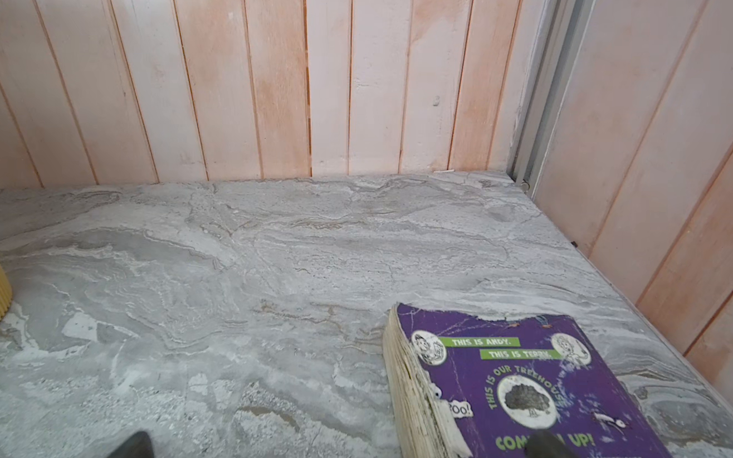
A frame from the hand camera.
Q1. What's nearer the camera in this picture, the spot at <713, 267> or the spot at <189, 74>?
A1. the spot at <713, 267>

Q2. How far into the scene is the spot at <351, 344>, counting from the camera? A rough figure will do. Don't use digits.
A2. twenty-six centimetres

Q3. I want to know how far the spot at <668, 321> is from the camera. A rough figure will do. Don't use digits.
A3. thirty-five centimetres

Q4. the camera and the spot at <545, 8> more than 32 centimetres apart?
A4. yes

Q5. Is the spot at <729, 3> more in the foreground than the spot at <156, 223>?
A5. yes

